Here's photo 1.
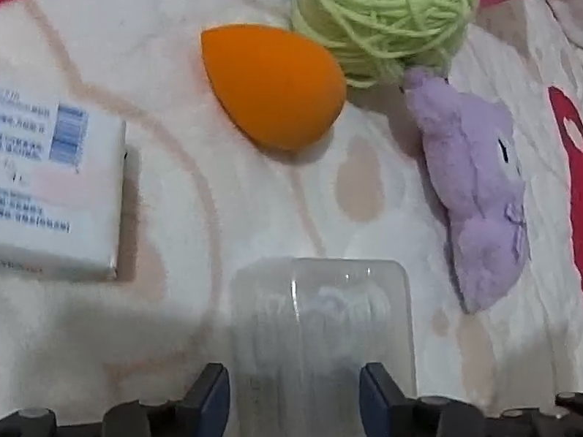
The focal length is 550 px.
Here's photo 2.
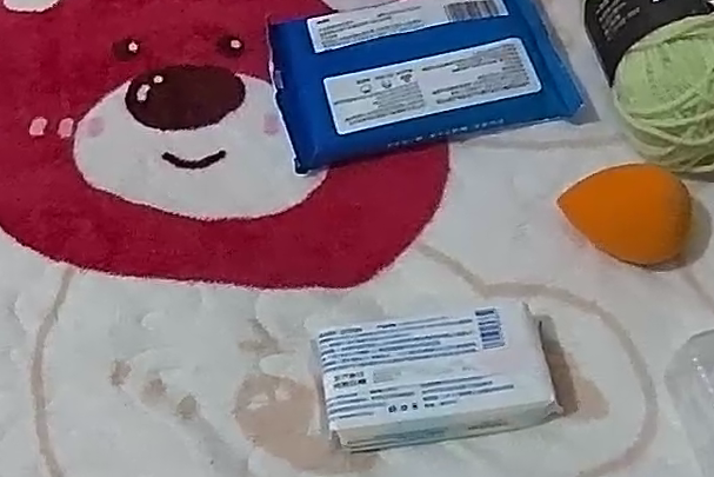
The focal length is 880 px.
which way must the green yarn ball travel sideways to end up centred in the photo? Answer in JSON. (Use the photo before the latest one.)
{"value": "left"}

